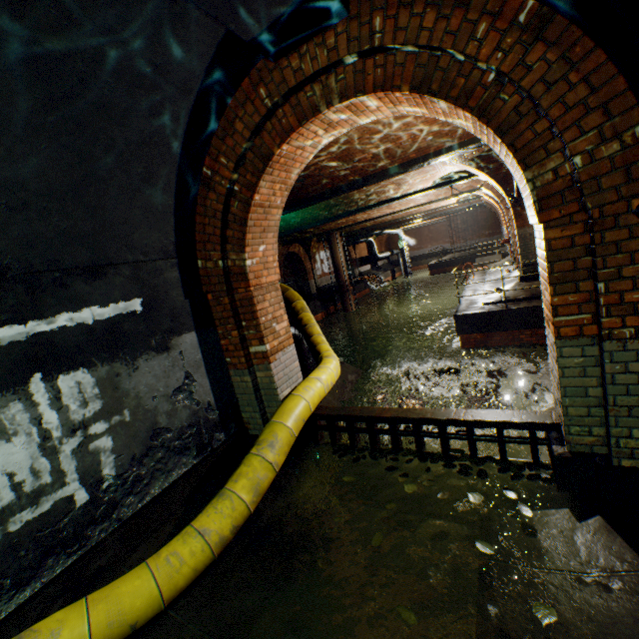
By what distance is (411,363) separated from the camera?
21828 millimetres

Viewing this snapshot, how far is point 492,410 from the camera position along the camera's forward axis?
11.8ft

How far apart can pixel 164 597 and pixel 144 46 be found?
4400 millimetres

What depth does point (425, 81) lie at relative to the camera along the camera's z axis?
8.93ft

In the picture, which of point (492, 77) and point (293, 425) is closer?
point (492, 77)

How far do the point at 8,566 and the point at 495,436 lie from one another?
4.54m

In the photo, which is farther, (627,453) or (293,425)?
(293,425)

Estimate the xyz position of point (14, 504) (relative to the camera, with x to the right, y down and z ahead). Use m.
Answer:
(-2.43, 1.48, 2.55)

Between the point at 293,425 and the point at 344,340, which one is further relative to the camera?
the point at 344,340

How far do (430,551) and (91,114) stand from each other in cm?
478

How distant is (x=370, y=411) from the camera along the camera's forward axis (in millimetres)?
4211

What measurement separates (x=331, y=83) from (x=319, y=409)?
12.8 feet

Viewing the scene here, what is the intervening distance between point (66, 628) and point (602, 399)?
4.49 metres

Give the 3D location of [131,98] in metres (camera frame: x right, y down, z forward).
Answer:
(-1.61, -1.89, 2.74)

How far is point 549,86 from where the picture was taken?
227cm

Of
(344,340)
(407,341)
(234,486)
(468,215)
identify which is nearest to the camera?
(234,486)

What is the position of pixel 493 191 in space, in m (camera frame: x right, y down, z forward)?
(8.06, -5.94, 14.79)

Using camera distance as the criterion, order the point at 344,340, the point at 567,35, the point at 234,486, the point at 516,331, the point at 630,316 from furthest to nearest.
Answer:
the point at 344,340, the point at 516,331, the point at 234,486, the point at 630,316, the point at 567,35

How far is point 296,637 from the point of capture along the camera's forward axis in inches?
98.3

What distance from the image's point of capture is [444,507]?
3.37 metres

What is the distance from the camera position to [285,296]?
827cm

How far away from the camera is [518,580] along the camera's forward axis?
2402 millimetres

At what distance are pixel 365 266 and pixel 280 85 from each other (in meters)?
35.4
